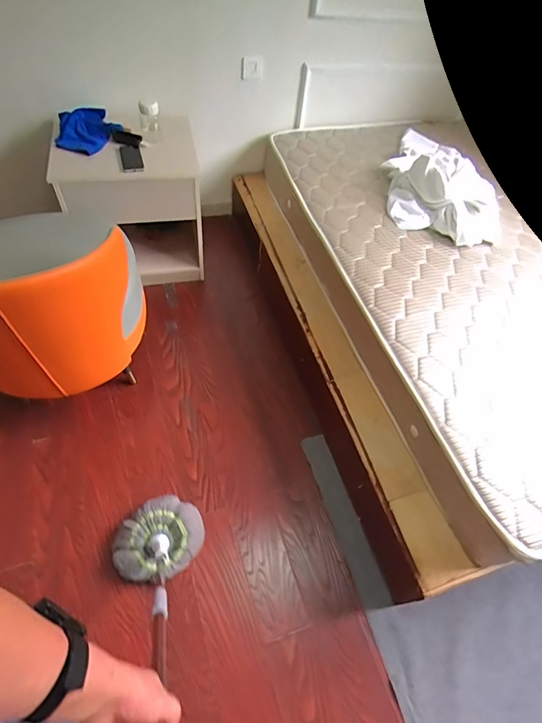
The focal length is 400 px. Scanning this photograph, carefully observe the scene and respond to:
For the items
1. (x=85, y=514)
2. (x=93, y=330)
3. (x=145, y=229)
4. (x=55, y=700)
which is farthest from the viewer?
(x=145, y=229)

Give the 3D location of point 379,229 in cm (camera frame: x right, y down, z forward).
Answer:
(41.9, -50.9, 155.3)

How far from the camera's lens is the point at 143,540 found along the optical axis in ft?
4.056

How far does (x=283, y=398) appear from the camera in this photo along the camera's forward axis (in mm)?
1614

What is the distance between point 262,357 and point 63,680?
1.393 metres

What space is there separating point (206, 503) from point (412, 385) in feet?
2.511

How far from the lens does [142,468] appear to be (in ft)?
4.736

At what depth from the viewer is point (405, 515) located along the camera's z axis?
116.9cm

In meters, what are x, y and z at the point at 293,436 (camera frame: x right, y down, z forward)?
(0.087, 0.284, 1.521)

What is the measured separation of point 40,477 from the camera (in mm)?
1453

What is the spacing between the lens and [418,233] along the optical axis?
1528 mm

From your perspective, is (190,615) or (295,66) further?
(295,66)

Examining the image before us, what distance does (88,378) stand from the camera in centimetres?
132.5

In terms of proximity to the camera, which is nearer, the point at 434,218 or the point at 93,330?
the point at 93,330

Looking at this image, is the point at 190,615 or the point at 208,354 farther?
the point at 208,354

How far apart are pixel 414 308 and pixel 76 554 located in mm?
1337

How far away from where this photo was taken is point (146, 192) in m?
1.494

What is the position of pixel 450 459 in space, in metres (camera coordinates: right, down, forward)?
(0.472, 0.259, 1.059)

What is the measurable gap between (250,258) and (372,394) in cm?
90.6

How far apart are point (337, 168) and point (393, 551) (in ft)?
4.836

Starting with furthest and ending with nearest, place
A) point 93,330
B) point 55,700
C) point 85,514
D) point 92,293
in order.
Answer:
point 85,514 > point 93,330 > point 92,293 > point 55,700

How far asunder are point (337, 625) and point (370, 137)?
6.206 ft

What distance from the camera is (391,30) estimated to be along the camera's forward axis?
5.203ft
